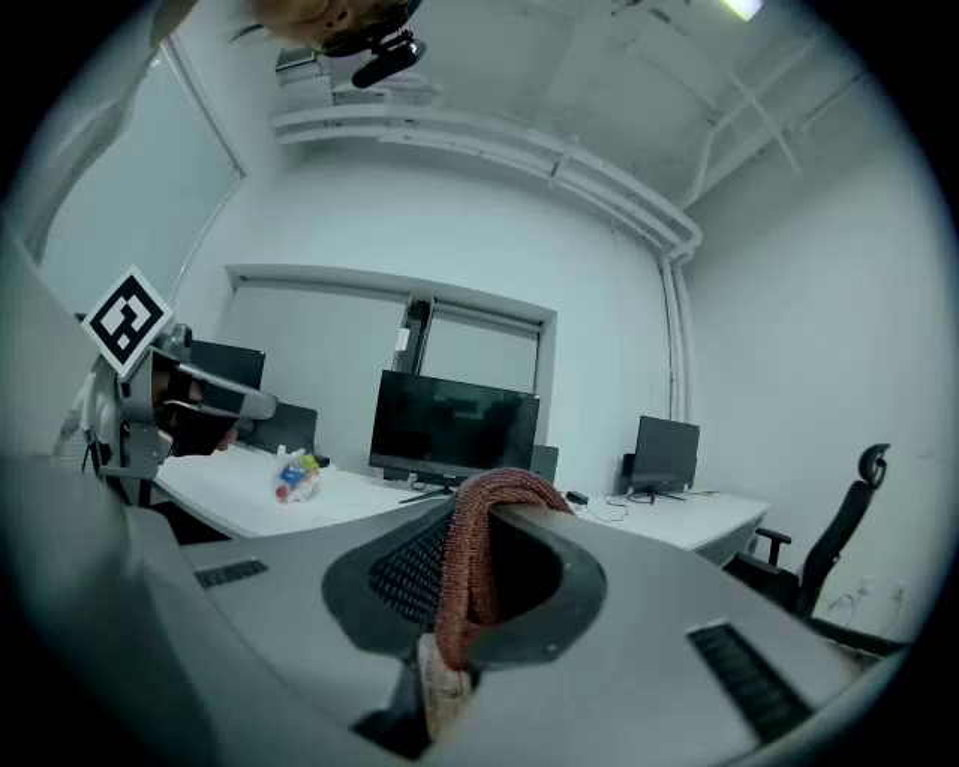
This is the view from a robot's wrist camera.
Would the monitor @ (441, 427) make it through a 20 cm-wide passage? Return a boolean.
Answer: false
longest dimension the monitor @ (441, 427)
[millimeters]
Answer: Probably 613 mm.
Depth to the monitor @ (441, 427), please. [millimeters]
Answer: Depth: 821 mm.
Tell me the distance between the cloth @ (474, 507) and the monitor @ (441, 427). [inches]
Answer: I'd say 29.5 in.
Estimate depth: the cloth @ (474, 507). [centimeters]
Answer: Maybe 8.8 cm.
